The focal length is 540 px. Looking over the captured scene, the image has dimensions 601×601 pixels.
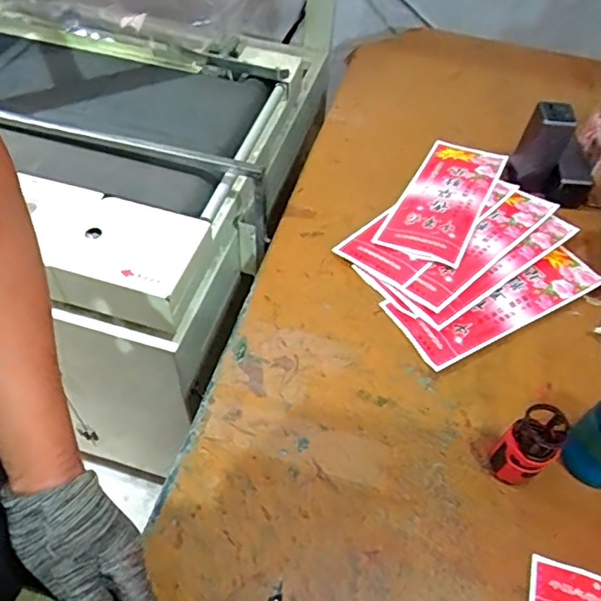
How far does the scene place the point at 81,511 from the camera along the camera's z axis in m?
0.379

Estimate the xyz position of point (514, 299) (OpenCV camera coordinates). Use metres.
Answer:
(0.279, -0.001, 0.714)

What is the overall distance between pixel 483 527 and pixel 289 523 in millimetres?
195

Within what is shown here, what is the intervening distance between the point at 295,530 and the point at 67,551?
243mm

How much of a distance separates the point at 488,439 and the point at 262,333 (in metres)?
0.291

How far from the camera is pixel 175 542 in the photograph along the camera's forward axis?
53.2cm

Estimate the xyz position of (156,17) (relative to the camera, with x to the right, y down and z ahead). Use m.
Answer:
(-0.296, -0.582, 1.115)

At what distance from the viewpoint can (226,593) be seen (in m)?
0.506

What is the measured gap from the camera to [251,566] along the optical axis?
0.521 metres

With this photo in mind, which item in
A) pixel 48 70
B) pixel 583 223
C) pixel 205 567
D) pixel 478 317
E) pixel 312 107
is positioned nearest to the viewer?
pixel 205 567

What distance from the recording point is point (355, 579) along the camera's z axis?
1.695ft

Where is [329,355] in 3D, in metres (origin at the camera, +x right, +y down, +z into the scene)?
(0.035, 0.067, 0.666)

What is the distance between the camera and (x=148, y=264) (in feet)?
2.260

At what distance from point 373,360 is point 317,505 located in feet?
0.616

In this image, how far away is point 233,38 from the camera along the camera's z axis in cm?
135.4

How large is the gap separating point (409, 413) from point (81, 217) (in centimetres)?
50.2

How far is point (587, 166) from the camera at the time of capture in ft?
2.696

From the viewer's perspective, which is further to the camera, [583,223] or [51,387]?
[583,223]

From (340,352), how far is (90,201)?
0.408 m

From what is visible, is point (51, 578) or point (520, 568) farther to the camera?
point (520, 568)

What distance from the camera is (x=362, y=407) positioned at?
628 mm

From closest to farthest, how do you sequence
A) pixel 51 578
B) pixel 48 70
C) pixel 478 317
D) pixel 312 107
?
pixel 51 578 → pixel 478 317 → pixel 48 70 → pixel 312 107
